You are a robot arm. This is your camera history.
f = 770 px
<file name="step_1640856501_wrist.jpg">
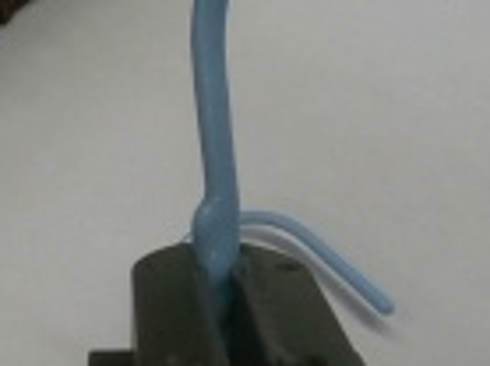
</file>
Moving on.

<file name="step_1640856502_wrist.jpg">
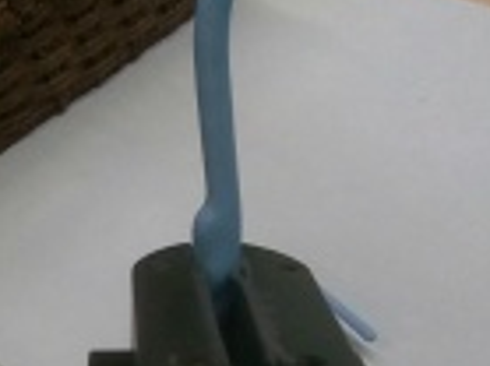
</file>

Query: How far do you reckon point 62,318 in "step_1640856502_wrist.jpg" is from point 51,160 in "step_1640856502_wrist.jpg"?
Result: ~9.2 centimeters
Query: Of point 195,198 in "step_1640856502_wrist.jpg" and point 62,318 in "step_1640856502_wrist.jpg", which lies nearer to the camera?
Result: Point 62,318 in "step_1640856502_wrist.jpg"
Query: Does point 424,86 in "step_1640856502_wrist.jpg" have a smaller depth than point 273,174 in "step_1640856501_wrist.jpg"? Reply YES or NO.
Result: NO
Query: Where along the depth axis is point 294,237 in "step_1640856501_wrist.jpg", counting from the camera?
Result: ~22.9 centimeters
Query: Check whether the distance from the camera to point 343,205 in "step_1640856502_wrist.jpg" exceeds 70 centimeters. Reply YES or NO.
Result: NO
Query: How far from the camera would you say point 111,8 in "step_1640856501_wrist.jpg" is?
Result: ~30.5 centimeters
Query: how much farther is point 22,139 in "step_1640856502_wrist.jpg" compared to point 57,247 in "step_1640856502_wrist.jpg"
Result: ~5.1 centimeters
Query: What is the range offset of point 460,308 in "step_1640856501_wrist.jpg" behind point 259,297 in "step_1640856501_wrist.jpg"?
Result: ~12.5 centimeters
